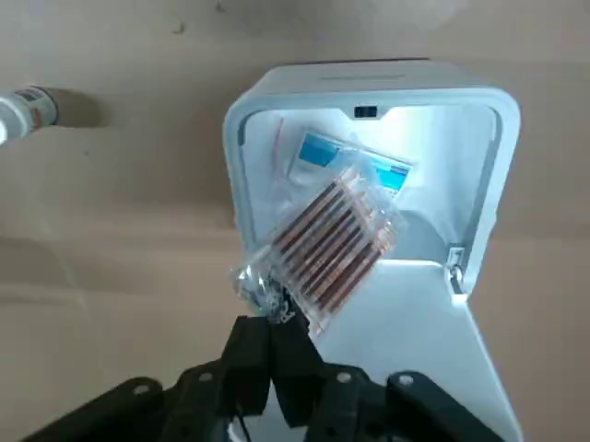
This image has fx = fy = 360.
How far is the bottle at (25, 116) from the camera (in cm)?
27.4
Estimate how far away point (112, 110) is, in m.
0.304
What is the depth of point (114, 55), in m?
0.279
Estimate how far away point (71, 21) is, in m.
0.268
